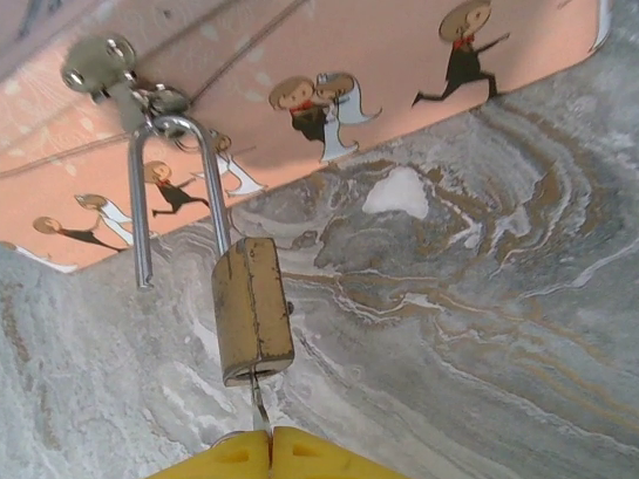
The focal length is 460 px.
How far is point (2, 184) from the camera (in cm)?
16.2
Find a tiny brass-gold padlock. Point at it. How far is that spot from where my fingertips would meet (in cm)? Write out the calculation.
Where the fingertips would meet: pixel (270, 454), depth: about 9.4 cm
Tiny brass-gold padlock: pixel (253, 312), depth: about 9.1 cm
Forward = object depth - fingertip depth = 9.1 - 9.4 = -0.3 cm
Right of the fingertips: about -0.3 cm
Down from the fingertips: about -2.9 cm
Distance = sqrt(forward^2 + right^2 + down^2) = sqrt((-0.3)^2 + (-0.3)^2 + (-2.9)^2) = 2.9 cm
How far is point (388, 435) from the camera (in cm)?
11.9
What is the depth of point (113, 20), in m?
0.11
